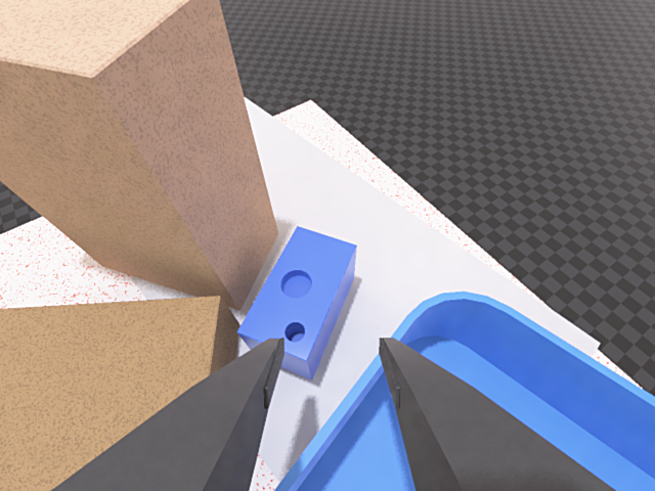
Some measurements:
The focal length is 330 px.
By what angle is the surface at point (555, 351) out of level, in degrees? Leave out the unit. 89
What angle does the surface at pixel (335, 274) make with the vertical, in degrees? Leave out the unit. 90
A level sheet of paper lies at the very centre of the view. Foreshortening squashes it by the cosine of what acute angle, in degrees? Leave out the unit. 33
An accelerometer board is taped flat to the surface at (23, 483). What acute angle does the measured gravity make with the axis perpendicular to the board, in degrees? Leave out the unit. 0
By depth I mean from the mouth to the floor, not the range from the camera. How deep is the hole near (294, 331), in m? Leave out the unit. 0.018
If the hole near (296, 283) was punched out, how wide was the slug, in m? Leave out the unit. 0.019
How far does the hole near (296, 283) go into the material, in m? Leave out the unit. 0.008
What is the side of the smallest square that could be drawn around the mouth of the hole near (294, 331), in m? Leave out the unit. 0.012
